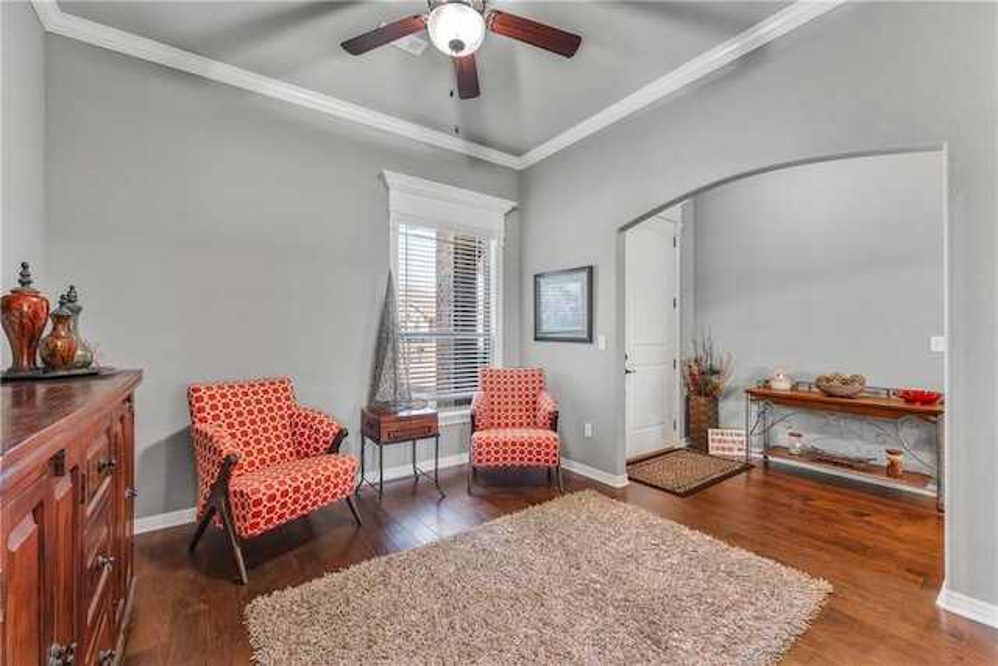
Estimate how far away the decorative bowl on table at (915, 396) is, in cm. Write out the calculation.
Edge pixels: (893, 394), (942, 397)
Physical span ≈ 36.9 cm
Span in the image = √((942 − 893)² + (397 − 394)²) = 49 px
Focal length ≈ 430 px
Distance = focal length × physical span / span in the image = 430 × 36.9 / 49 = 323.8 cm
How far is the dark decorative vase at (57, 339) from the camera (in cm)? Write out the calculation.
Edge pixels: (58, 308), (57, 371)
Physical span ≈ 23.8 cm
Span in the image = √((58 − 57)² + (371 − 308)²) = 63 px
Distance = focal length × physical span / span in the image = 430 × 23.8 / 63 = 162.4 cm
